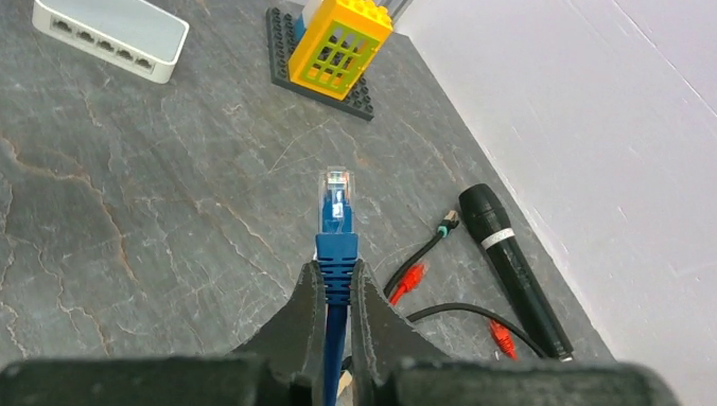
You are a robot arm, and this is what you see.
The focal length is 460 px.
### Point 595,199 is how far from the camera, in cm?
58.8 cm

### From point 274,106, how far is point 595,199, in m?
0.417 m

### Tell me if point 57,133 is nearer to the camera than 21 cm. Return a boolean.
false

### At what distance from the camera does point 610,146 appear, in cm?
57.2 cm

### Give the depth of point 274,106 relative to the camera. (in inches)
17.8 in

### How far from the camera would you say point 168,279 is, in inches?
11.4 in

